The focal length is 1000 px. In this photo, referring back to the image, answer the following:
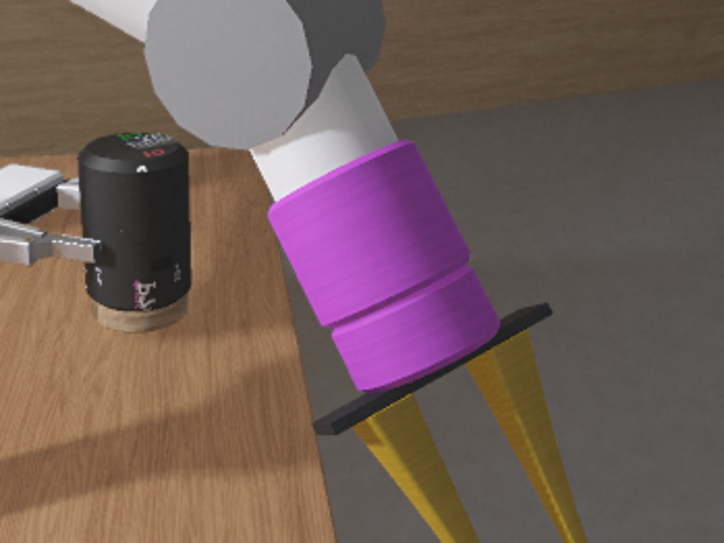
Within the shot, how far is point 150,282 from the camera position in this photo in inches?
24.73

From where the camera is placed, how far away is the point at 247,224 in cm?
113.4

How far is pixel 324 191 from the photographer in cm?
41.8

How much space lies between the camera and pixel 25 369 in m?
0.841

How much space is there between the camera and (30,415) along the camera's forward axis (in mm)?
780

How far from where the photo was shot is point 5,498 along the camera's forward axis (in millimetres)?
689

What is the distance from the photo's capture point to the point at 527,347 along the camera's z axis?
0.460 metres

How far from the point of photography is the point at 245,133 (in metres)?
0.426
